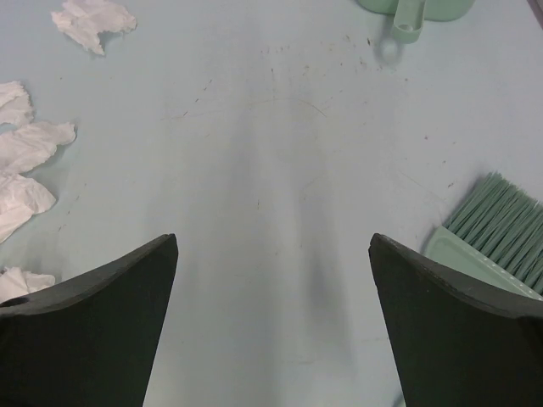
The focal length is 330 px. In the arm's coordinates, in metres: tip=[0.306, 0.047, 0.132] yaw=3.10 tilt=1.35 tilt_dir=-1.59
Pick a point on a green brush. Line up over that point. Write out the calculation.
Green brush: at (490, 239)
Where the gripper would land: (292, 294)
Offset right in the picture ≈ 0.152 m
Offset up in the picture ≈ 0.034 m
Picture right, in the arm's axes = (cos(yaw), sin(yaw)) = (cos(3.10), sin(3.10)) = (-0.999, 0.042)
Picture up, in the arm's axes = (-sin(yaw), cos(yaw)) = (-0.042, -0.999)
Move = offset right × picture right + offset up × picture up = 0.152 × (-0.999, 0.042) + 0.034 × (-0.042, -0.999) = (-0.153, -0.028) m
New position = tip + move = (0.306, 0.047) + (-0.153, -0.028) = (0.153, 0.019) m
Distance to move = √((-0.153)² + (-0.028)²) = 0.156 m
Lined up to begin with (within 0.02 m)? 0.156 ≥ 0.02, so no
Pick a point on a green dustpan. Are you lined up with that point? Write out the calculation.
Green dustpan: at (411, 13)
Where the gripper would land: (292, 294)
Offset right in the picture ≈ 0.126 m
Offset up in the picture ≈ 0.251 m
Picture right, in the arm's axes = (cos(yaw), sin(yaw)) = (cos(3.10), sin(3.10)) = (-0.999, 0.042)
Picture up, in the arm's axes = (-sin(yaw), cos(yaw)) = (-0.042, -0.999)
Move = offset right × picture right + offset up × picture up = 0.126 × (-0.999, 0.042) + 0.251 × (-0.042, -0.999) = (-0.136, -0.245) m
New position = tip + move = (0.306, 0.047) + (-0.136, -0.245) = (0.170, -0.198) m
Distance to move = √((-0.136)² + (-0.245)²) = 0.280 m
Lined up (within 0.02 m)? 0.280 ≥ 0.02, so no
